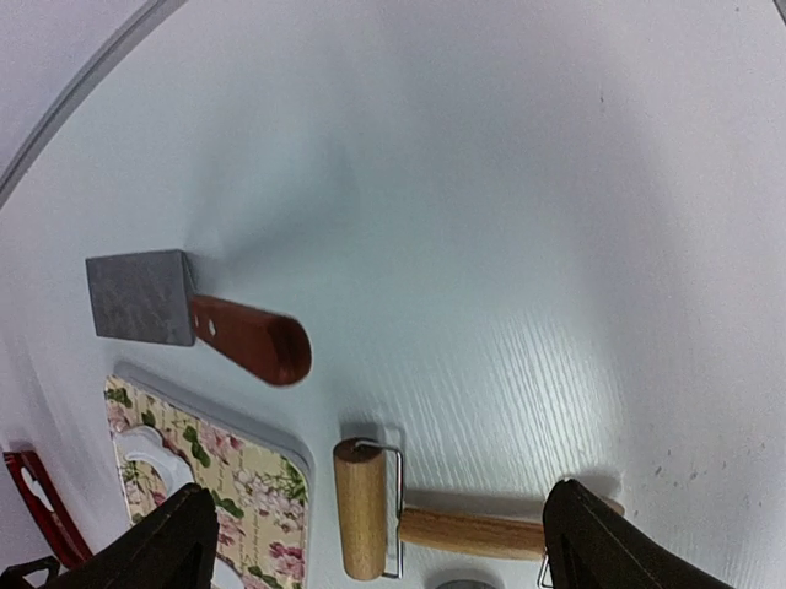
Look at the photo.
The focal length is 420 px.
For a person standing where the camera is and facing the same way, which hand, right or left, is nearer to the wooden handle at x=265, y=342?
Left
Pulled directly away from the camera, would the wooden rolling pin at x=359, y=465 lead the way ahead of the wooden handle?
Yes
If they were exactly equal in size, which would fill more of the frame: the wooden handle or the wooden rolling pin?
The wooden handle
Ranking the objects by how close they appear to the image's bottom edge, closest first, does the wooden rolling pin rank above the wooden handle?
Yes
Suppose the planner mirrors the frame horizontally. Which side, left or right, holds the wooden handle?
Right
